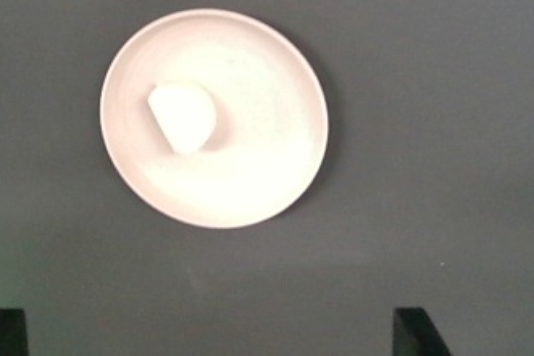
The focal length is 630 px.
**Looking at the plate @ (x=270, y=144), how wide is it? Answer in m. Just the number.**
0.200

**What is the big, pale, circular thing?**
A plate

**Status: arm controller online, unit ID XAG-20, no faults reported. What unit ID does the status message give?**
XAG-20

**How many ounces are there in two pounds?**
32 ounces

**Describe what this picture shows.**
A pale round plate with a small white object on it sits on a plain grey surface, with dark gripper tips at the bottom edge.

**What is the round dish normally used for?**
It is normally used for holding or serving food.

